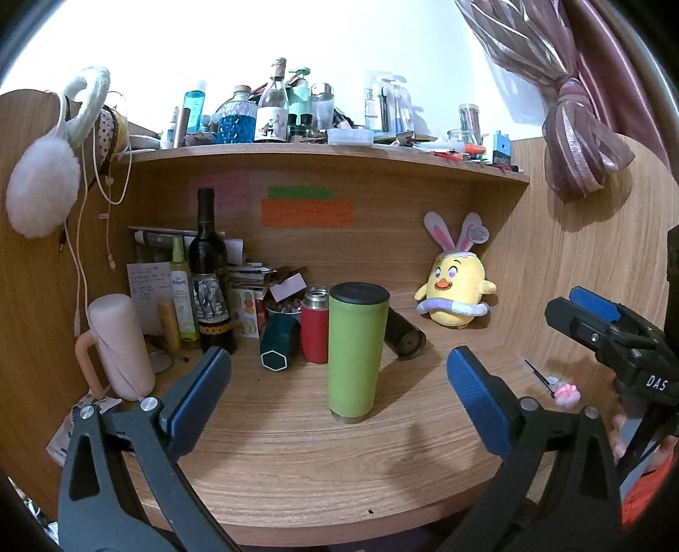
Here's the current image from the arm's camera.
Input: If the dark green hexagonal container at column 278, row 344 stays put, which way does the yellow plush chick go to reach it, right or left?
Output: left
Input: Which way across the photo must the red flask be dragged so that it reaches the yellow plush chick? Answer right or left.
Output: right
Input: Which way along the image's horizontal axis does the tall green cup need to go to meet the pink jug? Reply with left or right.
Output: left
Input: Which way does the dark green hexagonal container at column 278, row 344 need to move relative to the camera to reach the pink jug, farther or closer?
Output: closer
